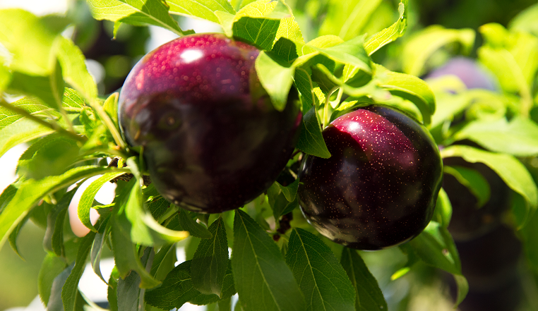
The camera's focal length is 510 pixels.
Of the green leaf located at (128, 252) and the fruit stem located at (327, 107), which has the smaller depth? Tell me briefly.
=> The green leaf, by the look of it.
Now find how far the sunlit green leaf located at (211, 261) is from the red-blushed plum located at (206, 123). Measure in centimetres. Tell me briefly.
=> Looks like 6.0cm.
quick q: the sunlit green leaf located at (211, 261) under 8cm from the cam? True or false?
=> false
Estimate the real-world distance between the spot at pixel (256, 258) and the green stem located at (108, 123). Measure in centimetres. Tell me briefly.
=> That's roughly 6.8cm.
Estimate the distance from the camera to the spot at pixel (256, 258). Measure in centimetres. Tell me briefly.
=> Approximately 18.0cm.
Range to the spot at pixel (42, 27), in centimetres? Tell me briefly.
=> Close to 14.3cm.
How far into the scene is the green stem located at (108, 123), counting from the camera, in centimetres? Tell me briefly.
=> Depth: 16.9cm.
